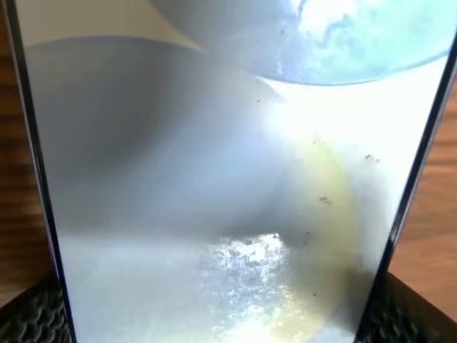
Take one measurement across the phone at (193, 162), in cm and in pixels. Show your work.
True size ≈ 7.3 cm
Endpoints: (34, 162), (423, 162)
Size in the image = 423 − 34 = 389 px
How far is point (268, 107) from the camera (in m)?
0.063
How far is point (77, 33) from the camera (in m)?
0.056
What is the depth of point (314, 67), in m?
0.060
